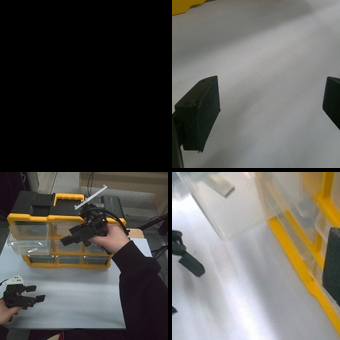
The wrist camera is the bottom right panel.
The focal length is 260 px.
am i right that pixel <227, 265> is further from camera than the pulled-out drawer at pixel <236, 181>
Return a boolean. True
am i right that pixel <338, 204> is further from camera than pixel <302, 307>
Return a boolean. False
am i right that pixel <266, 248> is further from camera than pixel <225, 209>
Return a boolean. True
